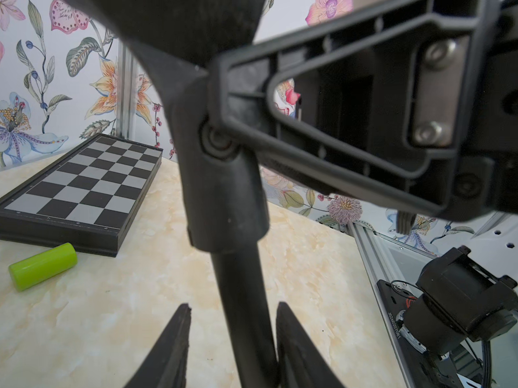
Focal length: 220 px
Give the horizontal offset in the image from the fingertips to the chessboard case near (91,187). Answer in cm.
left: 23.8
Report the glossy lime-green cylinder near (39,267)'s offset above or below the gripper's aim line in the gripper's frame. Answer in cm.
down: 9.7
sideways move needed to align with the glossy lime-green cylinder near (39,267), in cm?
left: 22.1
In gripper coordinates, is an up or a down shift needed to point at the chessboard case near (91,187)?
down
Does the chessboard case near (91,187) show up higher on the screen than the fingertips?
yes
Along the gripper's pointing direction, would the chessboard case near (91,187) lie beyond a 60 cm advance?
no
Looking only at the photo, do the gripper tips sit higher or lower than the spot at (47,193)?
lower
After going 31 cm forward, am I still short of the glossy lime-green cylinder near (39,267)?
no
